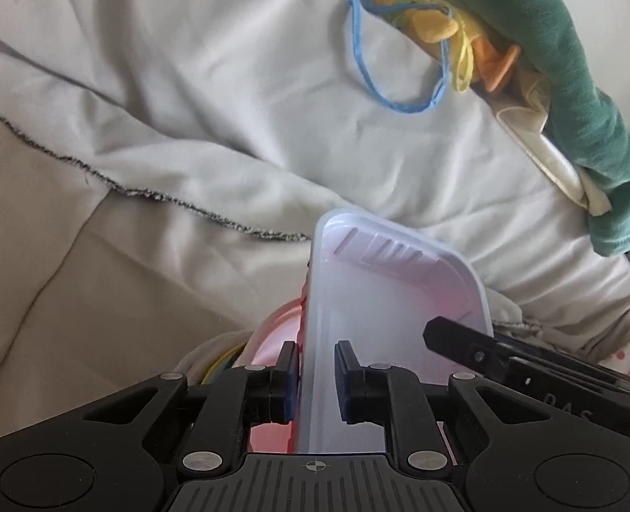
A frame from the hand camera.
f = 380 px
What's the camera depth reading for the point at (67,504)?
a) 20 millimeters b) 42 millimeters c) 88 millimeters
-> b
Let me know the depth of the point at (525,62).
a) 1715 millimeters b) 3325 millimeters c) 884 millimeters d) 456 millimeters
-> d
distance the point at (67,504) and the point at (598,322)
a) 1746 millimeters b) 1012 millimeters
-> b
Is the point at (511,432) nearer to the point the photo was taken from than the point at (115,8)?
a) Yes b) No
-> a
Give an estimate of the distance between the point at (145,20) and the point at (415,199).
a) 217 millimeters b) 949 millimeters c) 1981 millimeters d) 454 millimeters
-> d
